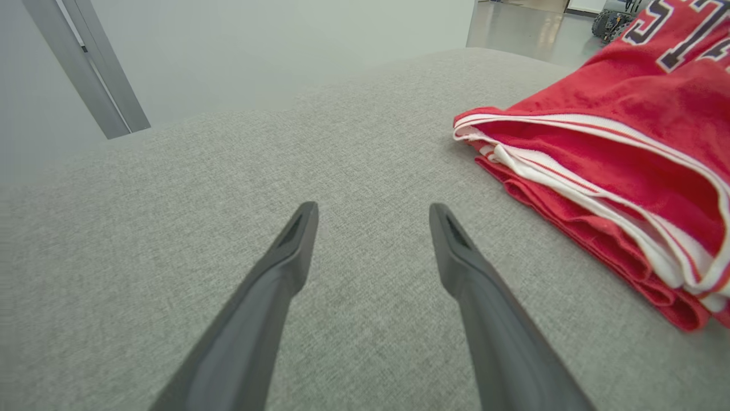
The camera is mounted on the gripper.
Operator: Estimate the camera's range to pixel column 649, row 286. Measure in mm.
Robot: approx. 134 millimeters
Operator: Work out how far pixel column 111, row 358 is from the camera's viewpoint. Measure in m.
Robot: approx. 0.103 meters
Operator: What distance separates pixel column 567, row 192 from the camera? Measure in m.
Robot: approx. 0.161 meters
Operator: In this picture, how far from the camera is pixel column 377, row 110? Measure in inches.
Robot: approx. 10.8 inches
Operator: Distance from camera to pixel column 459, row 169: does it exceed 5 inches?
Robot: yes
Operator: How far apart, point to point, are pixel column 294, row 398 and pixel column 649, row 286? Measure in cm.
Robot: approx. 17.5 centimeters
